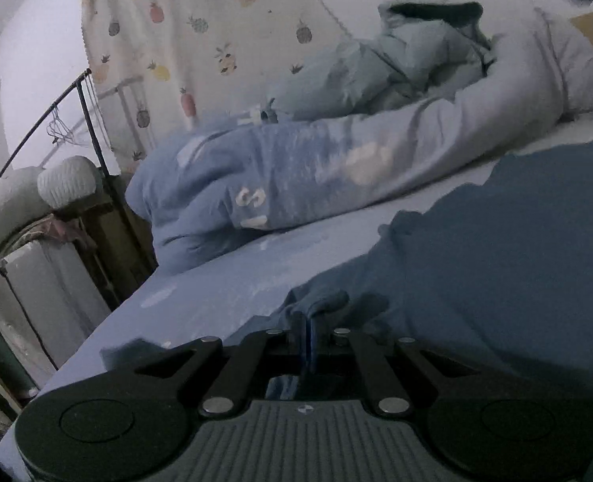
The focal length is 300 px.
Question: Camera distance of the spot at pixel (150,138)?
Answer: 110.1 centimeters

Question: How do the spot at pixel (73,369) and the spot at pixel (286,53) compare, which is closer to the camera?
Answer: the spot at pixel (73,369)

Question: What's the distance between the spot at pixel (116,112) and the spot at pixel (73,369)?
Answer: 114.4 centimeters

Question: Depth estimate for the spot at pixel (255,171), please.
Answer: 52.5 centimeters

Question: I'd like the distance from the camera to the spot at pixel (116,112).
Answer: 105.4 centimeters

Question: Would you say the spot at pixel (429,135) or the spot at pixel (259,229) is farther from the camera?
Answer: the spot at pixel (259,229)

